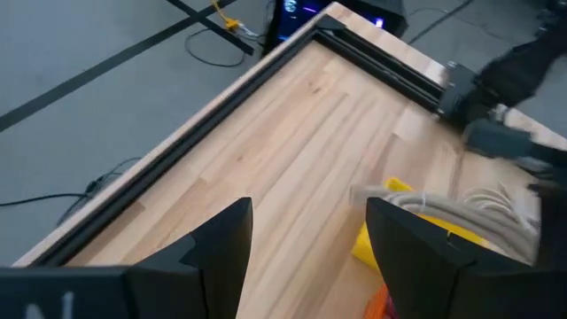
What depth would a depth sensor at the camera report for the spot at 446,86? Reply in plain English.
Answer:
The spot at 446,86 lies at roughly 654 mm from the camera.
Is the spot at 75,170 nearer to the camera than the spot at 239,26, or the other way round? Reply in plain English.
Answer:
When the spot at 239,26 and the spot at 75,170 are compared by distance to the camera, the closer is the spot at 75,170.
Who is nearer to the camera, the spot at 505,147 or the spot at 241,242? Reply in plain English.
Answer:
In this photo, of the spot at 505,147 and the spot at 241,242, the one closer to the camera is the spot at 241,242.
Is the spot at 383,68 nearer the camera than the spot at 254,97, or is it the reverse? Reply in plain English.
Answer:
Between the spot at 383,68 and the spot at 254,97, the lens is nearest to the spot at 254,97.
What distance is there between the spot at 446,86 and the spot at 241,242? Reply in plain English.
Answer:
Between the spot at 446,86 and the spot at 241,242, the distance is 711 mm.
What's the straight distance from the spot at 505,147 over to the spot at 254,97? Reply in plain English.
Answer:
Straight-line distance, the spot at 505,147 to the spot at 254,97: 403 mm.
